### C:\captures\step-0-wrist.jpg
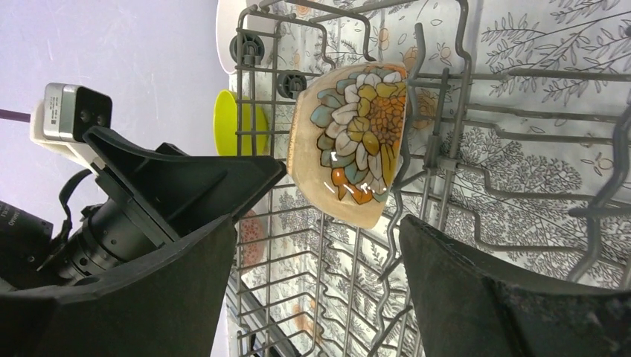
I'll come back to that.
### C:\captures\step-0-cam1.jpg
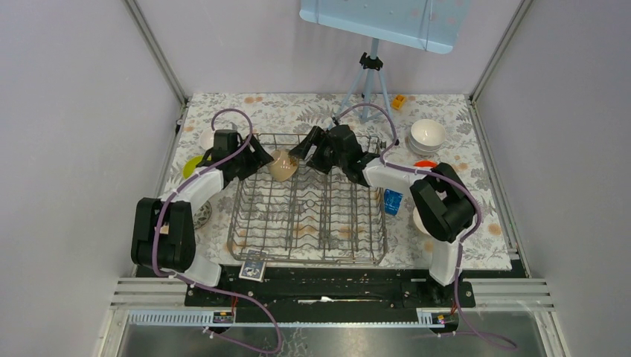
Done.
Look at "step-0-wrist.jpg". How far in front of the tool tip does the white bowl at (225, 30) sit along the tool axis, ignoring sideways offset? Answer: 0.356 m.
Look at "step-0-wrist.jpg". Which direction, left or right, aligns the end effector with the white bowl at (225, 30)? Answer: Left.
